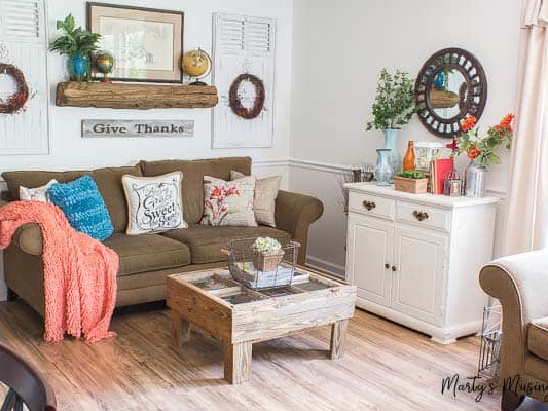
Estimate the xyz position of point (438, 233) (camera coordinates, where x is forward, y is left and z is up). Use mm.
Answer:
(4067, -957, -164)

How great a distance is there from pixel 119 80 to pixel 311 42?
162cm

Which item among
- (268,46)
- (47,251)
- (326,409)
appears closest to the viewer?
(326,409)

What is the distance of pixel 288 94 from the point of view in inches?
233

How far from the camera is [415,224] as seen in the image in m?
4.20

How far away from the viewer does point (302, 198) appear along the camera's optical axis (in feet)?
16.4

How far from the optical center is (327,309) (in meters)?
3.68

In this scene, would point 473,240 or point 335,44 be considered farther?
point 335,44

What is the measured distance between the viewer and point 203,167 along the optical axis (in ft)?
16.9

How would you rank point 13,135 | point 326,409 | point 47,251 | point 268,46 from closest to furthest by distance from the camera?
point 326,409
point 47,251
point 13,135
point 268,46

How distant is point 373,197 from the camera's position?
4473 mm

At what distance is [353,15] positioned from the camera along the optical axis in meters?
5.23

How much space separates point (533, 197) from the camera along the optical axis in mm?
3911

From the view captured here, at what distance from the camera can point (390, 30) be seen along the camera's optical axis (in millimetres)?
4933

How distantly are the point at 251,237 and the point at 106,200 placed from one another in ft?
3.28

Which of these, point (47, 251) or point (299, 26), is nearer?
point (47, 251)

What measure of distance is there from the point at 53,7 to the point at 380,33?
7.46ft

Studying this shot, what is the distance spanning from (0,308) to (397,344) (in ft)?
8.38

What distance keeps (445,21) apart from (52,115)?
2.70 meters

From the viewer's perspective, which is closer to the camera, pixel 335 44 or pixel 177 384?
pixel 177 384

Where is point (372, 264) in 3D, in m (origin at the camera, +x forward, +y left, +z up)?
(4.52, -0.64, -0.38)

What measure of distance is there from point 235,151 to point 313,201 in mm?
988

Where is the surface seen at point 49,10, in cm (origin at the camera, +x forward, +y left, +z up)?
(465, 150, 130)
